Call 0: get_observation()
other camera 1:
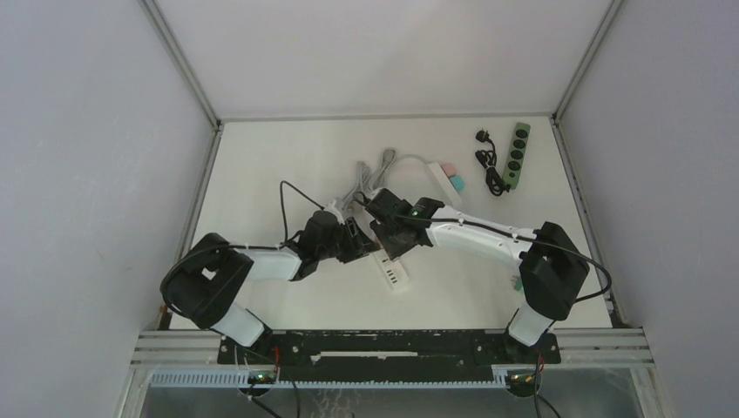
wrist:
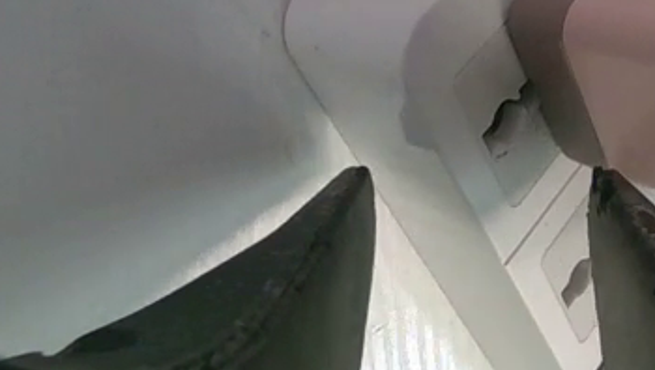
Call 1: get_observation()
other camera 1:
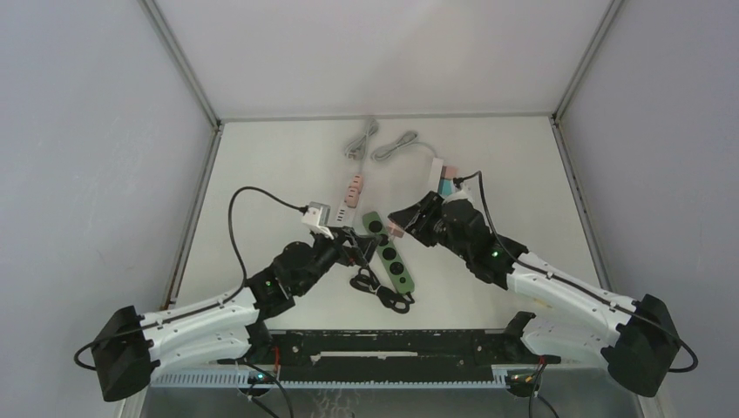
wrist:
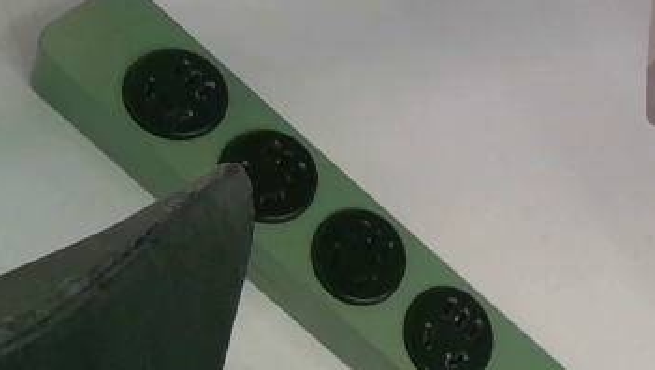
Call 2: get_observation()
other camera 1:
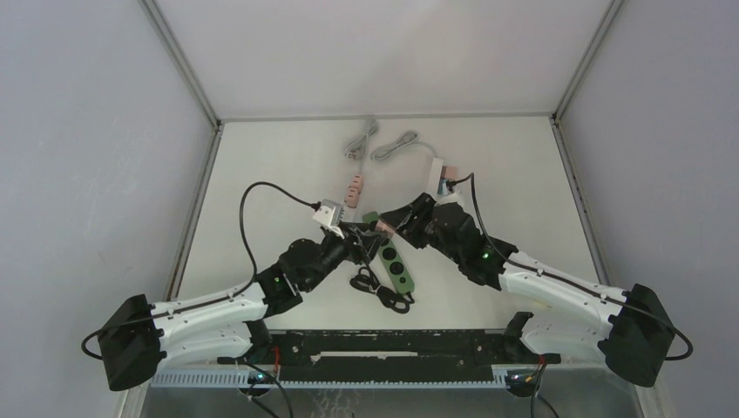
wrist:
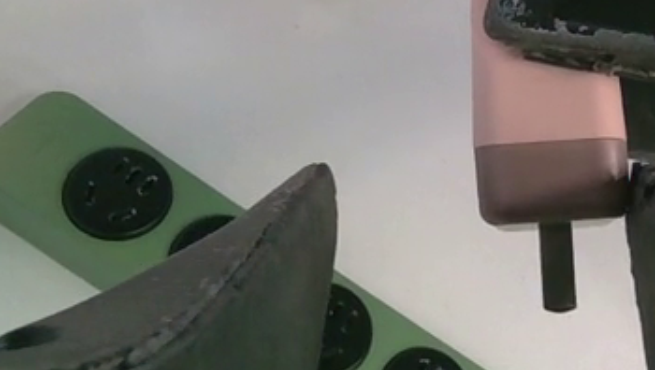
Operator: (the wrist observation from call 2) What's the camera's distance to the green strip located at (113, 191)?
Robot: Around 0.311 m
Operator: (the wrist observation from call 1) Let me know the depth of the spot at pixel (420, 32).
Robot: Around 0.395 m
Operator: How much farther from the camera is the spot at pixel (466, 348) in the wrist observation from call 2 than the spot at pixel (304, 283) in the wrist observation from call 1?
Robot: 0.052 m
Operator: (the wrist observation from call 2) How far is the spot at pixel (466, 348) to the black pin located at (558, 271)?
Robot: Around 0.214 m
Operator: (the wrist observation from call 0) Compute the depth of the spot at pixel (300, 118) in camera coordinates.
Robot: Around 0.150 m
